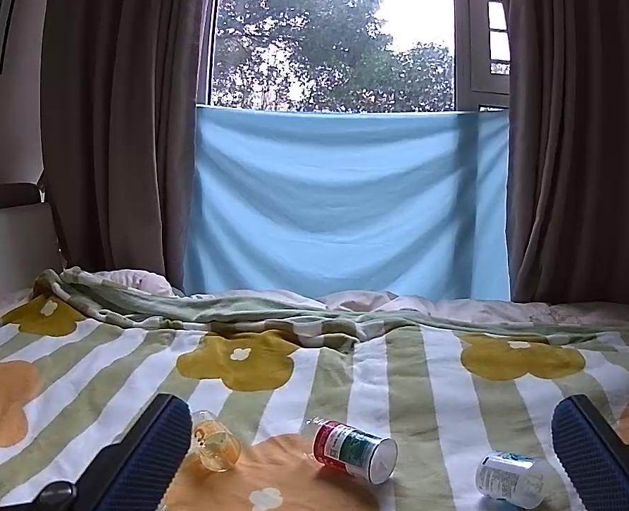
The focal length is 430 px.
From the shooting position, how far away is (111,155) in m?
1.29

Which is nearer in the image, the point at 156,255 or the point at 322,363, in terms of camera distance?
the point at 322,363

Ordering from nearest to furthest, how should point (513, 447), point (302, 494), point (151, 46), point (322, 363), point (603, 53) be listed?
point (302, 494)
point (513, 447)
point (322, 363)
point (603, 53)
point (151, 46)

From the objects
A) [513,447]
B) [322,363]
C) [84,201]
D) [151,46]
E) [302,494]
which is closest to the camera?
[302,494]

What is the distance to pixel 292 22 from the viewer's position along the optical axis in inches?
53.58

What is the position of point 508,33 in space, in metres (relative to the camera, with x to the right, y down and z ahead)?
(0.525, -0.637, 1.020)

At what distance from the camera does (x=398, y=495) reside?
1.520ft

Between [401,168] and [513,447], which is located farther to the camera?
[401,168]

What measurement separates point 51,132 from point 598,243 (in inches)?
73.04

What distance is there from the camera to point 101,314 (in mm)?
999

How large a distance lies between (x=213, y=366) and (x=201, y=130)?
35.54 inches

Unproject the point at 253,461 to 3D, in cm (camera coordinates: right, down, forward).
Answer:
(-9.0, 28.0, 54.6)

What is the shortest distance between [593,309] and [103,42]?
182.6 cm

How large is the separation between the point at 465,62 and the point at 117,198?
47.13 inches

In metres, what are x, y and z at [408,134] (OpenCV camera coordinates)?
(0.300, -0.397, 1.352)

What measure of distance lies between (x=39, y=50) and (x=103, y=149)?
0.62 metres

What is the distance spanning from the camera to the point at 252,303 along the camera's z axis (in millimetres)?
1050

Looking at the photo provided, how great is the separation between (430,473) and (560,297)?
882mm

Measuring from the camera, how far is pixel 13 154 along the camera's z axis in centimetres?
122.9

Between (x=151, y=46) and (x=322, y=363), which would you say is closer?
(x=322, y=363)

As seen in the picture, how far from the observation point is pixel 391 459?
19.45 inches

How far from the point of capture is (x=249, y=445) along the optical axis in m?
0.58

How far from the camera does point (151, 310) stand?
40.50 inches
